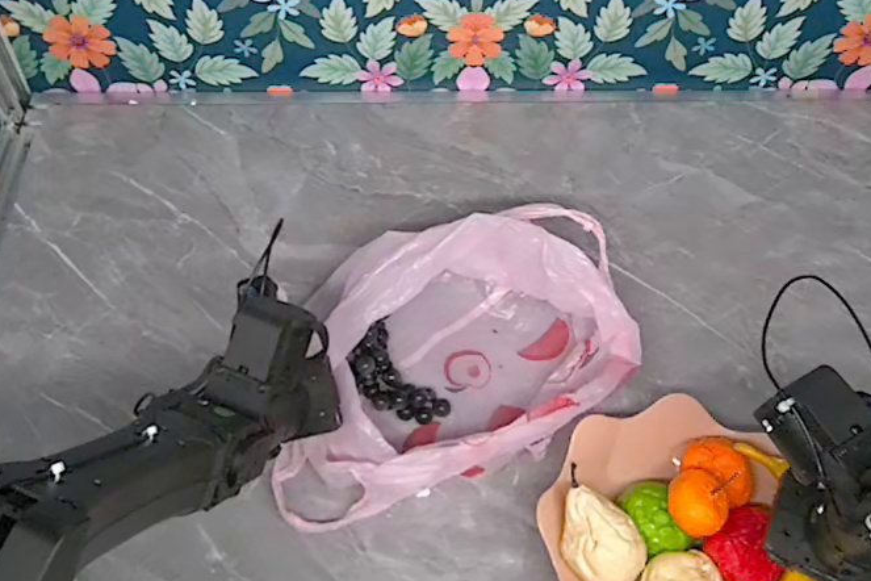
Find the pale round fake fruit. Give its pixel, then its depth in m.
(603, 540), 0.796 m
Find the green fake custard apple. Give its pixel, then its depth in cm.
(648, 500), 83.8 cm
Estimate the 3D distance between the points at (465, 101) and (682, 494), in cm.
59.1
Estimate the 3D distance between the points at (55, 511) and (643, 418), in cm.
57.0
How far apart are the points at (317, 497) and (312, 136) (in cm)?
46.6
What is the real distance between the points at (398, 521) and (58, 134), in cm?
65.7
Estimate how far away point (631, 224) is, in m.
1.11
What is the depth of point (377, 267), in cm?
94.9
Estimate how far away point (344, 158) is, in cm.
117.7
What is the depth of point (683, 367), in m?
1.00
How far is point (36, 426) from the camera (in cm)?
95.5
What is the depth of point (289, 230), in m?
1.10
